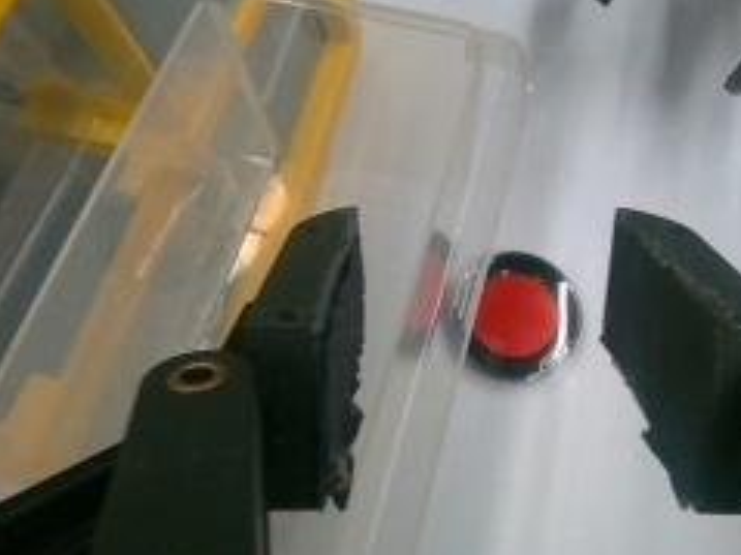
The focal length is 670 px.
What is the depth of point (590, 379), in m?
0.30
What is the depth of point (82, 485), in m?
0.06
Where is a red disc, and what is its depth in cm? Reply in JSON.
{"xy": [516, 320], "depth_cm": 31.0}
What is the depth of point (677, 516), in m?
0.28
